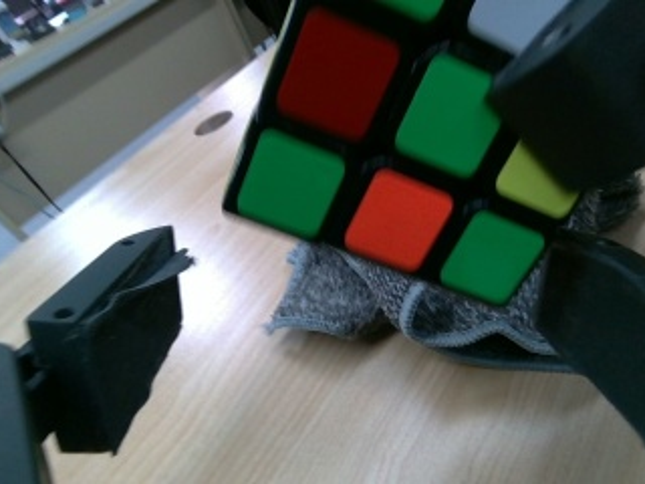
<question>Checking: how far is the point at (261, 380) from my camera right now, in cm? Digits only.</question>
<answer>21.5</answer>
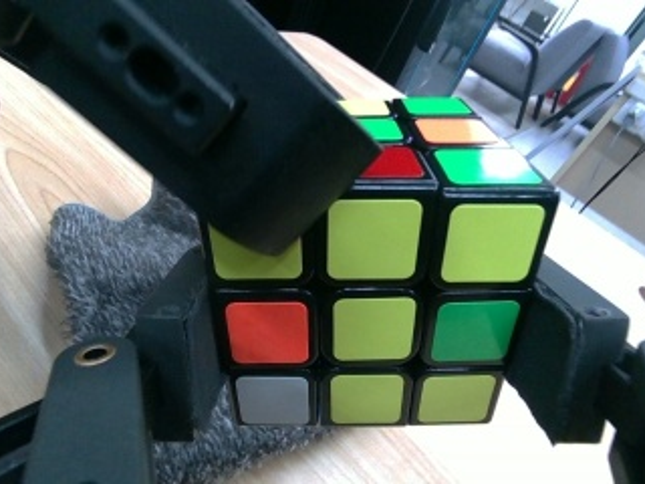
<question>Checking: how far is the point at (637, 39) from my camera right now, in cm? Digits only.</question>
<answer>335.8</answer>
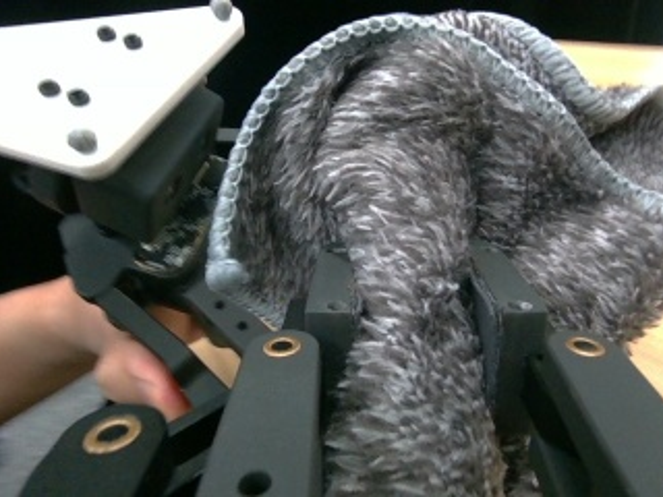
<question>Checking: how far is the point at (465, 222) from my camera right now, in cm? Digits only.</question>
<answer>8.7</answer>
